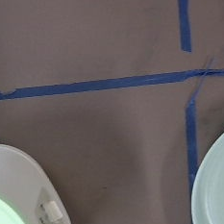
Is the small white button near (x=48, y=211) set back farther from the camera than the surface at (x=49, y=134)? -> nope
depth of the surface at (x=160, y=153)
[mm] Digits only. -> 458
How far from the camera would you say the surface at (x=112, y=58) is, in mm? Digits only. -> 440
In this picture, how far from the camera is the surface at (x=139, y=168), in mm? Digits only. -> 461
